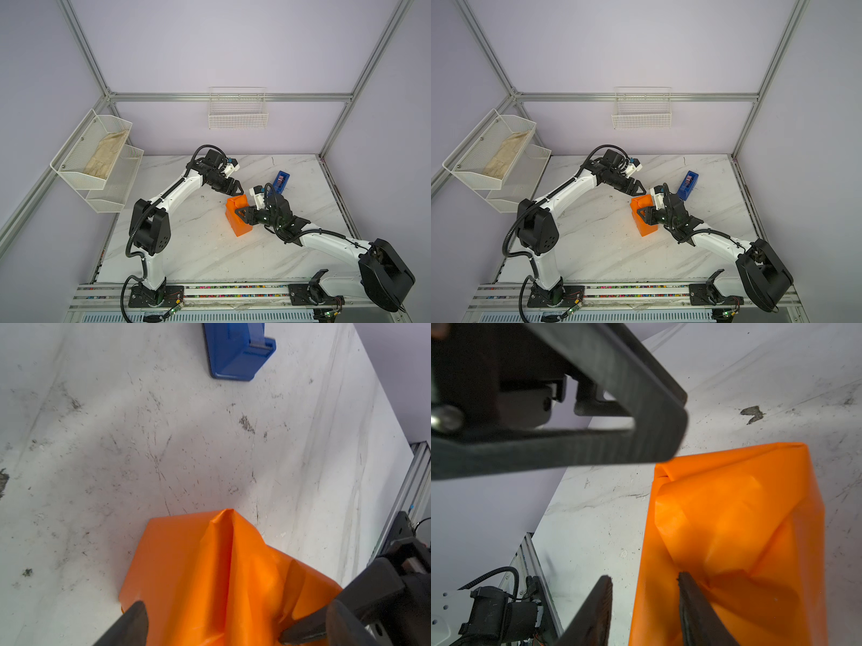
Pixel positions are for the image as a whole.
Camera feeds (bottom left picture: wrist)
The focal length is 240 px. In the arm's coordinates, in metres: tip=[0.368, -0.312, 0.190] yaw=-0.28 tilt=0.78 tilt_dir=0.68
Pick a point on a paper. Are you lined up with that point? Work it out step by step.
Paper: pixel (200, 565)
Going straight down, the gripper lands at: (200, 591)
Error right in the picture ≈ 0.002 m
Error up in the picture ≈ 0.012 m
Picture right, in the arm's axes = (cos(yaw), sin(yaw)) = (cos(-0.28), sin(-0.28)) = (0.961, -0.276)
Picture up, in the arm's axes = (-sin(yaw), cos(yaw)) = (0.276, 0.961)
Move = error right × picture right + error up × picture up = 0.002 × (0.961, -0.276) + 0.012 × (0.276, 0.961) = (0.005, 0.011) m
Goal = tip + move = (0.368, -0.312) + (0.005, 0.011) = (0.373, -0.301) m
Distance to move = √(0.005² + 0.011²) = 0.012 m
Lined up (within 0.02 m)? 0.012 < 0.02, so yes
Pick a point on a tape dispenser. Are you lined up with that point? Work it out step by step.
Tape dispenser: pixel (234, 336)
Going straight down, the gripper lands at: (200, 591)
Error right in the picture ≈ 0.064 m
Error up in the picture ≈ 0.215 m
Picture right, in the arm's axes = (cos(yaw), sin(yaw)) = (cos(-0.28), sin(-0.28)) = (0.961, -0.276)
Picture up, in the arm's axes = (-sin(yaw), cos(yaw)) = (0.276, 0.961)
Move = error right × picture right + error up × picture up = 0.064 × (0.961, -0.276) + 0.215 × (0.276, 0.961) = (0.121, 0.189) m
Goal = tip + move = (0.368, -0.312) + (0.121, 0.189) = (0.489, -0.123) m
Distance to move = √(0.121² + 0.189²) = 0.224 m
Lined up (within 0.02 m)? 0.224 ≥ 0.02, so no
